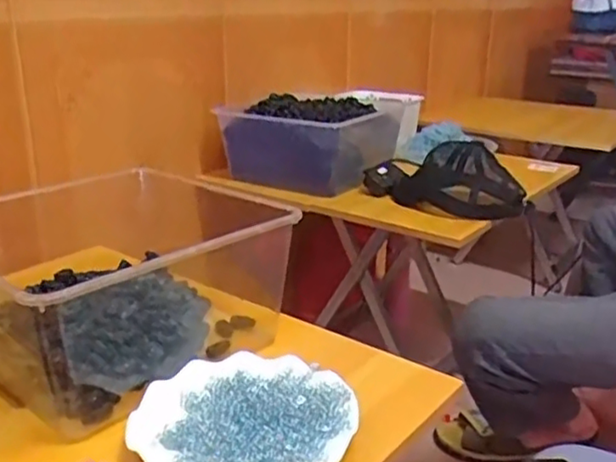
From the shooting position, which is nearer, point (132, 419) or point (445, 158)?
point (132, 419)

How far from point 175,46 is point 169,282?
2.468 feet

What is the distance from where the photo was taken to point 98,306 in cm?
69.5

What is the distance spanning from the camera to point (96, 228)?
1172 mm

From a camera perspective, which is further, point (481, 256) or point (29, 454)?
point (481, 256)

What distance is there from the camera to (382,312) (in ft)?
4.638

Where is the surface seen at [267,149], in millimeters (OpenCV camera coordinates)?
(-78, -155, 1248)

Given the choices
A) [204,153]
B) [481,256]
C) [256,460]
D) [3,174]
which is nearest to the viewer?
[256,460]

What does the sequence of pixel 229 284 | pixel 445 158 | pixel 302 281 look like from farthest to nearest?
1. pixel 302 281
2. pixel 445 158
3. pixel 229 284

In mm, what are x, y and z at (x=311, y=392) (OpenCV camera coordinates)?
(3, 142, 575)

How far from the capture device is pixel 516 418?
1.253 meters

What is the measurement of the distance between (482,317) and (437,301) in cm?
76.2

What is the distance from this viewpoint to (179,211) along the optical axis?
4.185 ft

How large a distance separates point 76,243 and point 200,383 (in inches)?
24.97

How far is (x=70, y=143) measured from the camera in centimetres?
112.4

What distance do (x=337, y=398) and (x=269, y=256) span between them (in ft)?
0.940

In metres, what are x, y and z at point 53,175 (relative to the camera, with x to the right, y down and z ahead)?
(-0.449, -0.098, 1.153)

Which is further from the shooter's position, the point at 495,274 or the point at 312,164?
the point at 495,274

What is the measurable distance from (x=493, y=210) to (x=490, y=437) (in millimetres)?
480

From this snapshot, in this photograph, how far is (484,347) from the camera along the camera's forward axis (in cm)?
98.6

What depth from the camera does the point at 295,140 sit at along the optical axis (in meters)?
1.183

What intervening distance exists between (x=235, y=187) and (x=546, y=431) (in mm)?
785

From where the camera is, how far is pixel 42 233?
1110 mm
